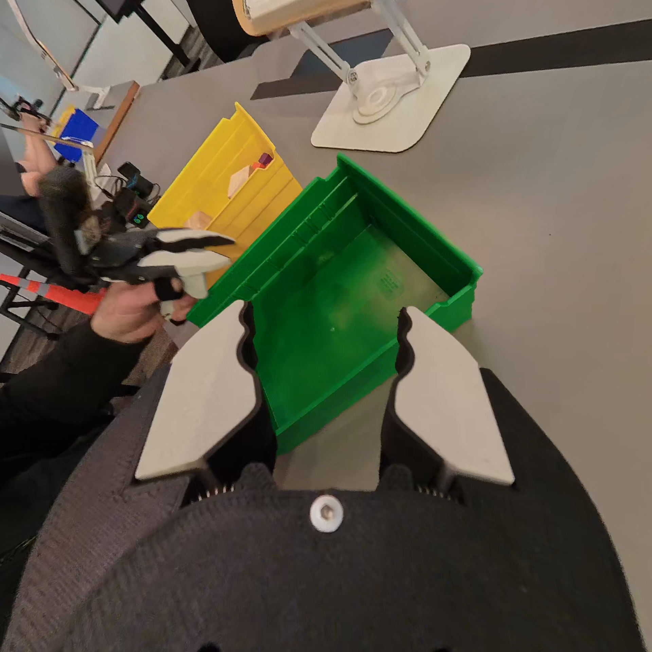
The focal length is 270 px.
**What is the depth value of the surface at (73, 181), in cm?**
25.7 cm

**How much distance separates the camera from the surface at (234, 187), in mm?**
499 mm

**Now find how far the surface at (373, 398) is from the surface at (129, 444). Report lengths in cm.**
26.2 cm

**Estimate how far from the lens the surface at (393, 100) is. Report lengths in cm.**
40.8 cm

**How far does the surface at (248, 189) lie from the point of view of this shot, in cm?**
39.1 cm

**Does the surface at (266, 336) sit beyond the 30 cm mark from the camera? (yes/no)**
Yes

